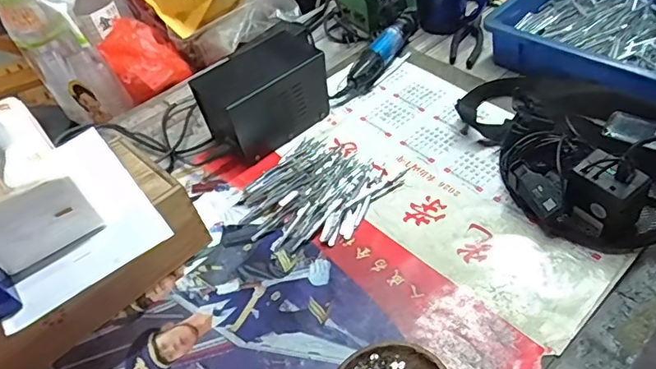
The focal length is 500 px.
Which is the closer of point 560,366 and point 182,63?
point 560,366

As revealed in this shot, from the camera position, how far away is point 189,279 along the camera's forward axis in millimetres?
598

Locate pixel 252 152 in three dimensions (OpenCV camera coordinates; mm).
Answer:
(-98, -42, 702)

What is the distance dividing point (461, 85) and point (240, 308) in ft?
1.514

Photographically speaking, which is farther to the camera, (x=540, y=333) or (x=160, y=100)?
(x=160, y=100)

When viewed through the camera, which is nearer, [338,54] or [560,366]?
[560,366]

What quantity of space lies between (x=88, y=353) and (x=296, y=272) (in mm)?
225

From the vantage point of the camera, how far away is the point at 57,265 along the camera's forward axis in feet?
1.707

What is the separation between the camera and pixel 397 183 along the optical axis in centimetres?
64.4

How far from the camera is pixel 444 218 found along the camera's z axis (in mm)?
595

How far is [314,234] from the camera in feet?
1.982

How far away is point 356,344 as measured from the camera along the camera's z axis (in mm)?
506

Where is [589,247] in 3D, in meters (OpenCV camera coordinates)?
(0.290, 0.070, 0.522)

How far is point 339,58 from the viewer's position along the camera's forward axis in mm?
857

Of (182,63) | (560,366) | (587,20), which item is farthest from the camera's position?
(182,63)

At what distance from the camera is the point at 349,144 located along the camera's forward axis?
70.9cm

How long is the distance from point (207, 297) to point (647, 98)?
1.954 feet

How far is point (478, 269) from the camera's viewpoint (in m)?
0.535

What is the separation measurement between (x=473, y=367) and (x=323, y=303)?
0.174 meters

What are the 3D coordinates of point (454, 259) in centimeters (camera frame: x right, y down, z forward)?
(14.3, 8.4, 55.0)

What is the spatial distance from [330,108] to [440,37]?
228 millimetres

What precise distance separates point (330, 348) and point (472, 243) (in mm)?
198

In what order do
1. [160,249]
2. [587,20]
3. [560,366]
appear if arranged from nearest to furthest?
[560,366], [160,249], [587,20]
